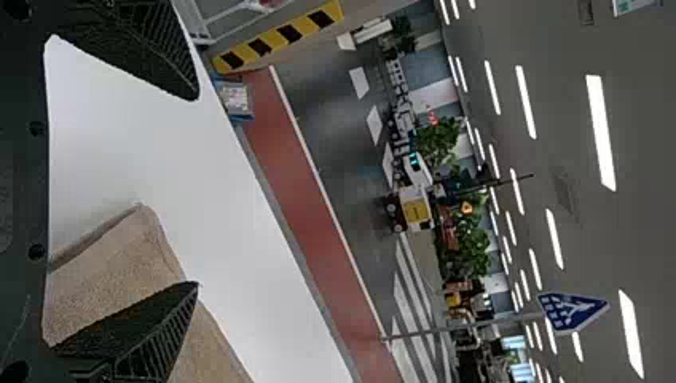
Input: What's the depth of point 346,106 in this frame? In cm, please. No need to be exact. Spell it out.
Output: Five hundred twenty-eight centimetres
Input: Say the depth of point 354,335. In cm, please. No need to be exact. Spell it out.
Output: Two hundred eighty-four centimetres
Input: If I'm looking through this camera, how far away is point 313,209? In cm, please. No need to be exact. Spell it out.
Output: Two hundred eighty centimetres
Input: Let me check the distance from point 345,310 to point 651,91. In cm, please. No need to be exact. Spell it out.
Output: Two hundred ninety-three centimetres
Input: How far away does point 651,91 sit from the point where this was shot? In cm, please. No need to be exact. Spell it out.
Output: Two hundred sixty-three centimetres
